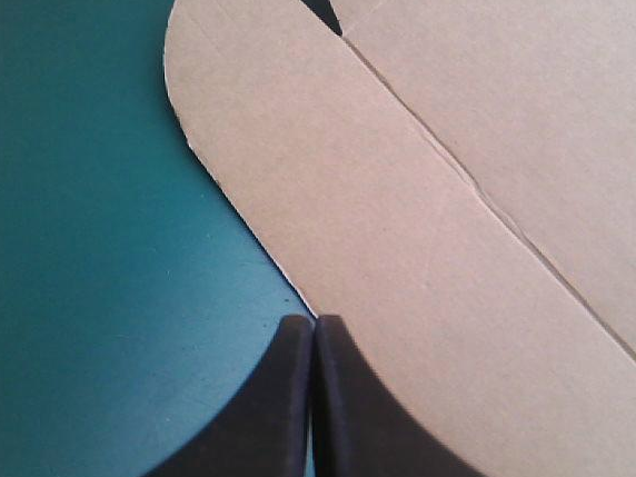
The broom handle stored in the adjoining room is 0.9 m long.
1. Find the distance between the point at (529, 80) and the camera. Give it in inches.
10.4
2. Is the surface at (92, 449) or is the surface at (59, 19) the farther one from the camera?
surface at (59, 19)
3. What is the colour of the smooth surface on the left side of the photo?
The surface is a dark teal colour.
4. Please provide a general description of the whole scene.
A large piece of what appears to be cardboard lies on a smooth, plain surface and fills much of the right side of the view. Dark, pointed gripper fingers extend upward from the bottom edge of the photo.
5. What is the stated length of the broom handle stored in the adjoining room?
0.9 m
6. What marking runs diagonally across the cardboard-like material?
A straight crease or seam
